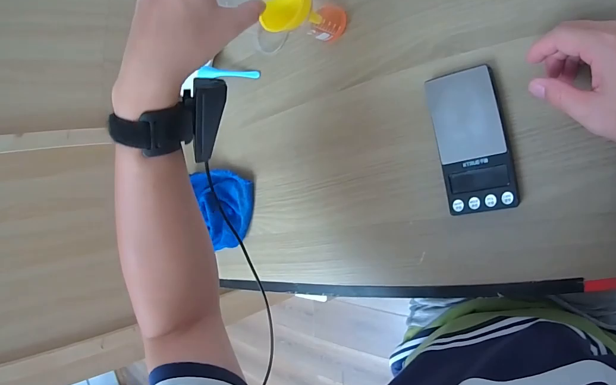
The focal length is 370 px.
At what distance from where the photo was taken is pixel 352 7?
0.400 m

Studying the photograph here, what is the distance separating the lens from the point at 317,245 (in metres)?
0.475

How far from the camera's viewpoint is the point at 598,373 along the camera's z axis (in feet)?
0.617

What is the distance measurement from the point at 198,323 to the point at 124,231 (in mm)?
108

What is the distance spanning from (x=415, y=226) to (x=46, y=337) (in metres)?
0.703

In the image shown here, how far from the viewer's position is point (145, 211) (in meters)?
0.272

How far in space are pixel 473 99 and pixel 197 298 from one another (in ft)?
1.035

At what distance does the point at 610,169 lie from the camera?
0.778 ft

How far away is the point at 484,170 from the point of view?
0.312m

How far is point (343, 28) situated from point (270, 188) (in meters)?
0.239

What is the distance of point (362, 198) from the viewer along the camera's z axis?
424 millimetres

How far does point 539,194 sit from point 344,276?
0.849ft

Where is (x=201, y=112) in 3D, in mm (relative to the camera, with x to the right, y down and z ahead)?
(-87, -66, 286)

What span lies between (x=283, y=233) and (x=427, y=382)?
291 mm

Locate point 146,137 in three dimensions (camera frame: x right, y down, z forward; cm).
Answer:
(-12.0, -4.1, 25.0)

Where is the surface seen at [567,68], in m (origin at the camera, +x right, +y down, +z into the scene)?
(0.226, -0.112, 0.248)

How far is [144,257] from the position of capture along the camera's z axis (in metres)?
0.285

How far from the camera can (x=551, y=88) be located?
228 millimetres
